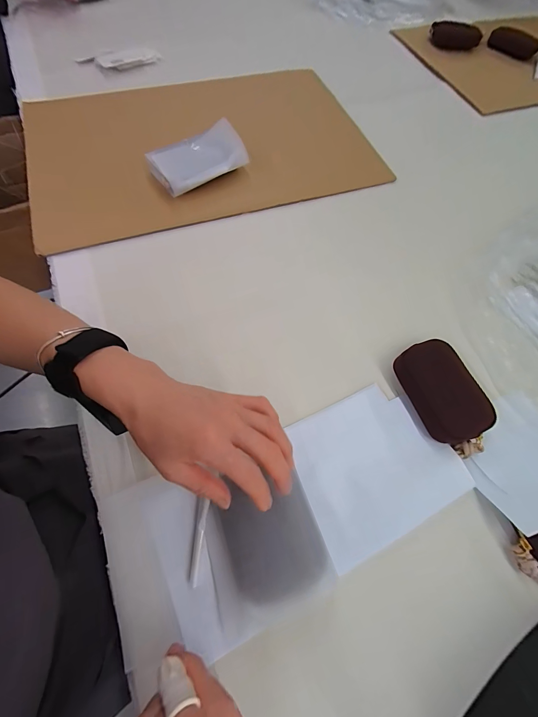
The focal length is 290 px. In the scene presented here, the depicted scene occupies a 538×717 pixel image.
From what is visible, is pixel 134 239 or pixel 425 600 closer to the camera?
pixel 425 600

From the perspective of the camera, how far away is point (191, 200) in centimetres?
47.1

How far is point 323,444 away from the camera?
0.32m

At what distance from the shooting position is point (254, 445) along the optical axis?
22.3 cm

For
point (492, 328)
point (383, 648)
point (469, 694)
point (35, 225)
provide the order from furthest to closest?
point (35, 225) → point (492, 328) → point (383, 648) → point (469, 694)

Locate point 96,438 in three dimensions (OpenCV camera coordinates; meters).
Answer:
(-0.188, 0.087, 0.320)

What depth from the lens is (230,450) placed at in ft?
0.69

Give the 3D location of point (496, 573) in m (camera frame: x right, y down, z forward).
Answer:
(0.219, 0.207, 0.283)

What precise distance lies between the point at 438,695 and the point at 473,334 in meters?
0.38

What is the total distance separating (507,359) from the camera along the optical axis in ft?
1.25

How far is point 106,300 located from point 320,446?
33.2cm

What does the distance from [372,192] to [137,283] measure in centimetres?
40.6

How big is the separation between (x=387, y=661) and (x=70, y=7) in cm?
127.6

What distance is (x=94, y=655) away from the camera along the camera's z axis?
1.011 feet

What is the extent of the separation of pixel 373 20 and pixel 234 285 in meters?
0.85

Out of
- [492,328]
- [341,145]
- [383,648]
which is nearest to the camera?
[383,648]

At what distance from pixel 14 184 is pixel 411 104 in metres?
0.99

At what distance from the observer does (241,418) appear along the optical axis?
9.09 inches

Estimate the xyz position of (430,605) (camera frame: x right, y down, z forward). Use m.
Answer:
(0.159, 0.244, 0.290)

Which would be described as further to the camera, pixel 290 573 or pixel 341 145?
pixel 341 145

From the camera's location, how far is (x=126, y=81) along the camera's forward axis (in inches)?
23.98

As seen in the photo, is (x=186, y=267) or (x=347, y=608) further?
(x=186, y=267)

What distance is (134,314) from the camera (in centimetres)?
39.2
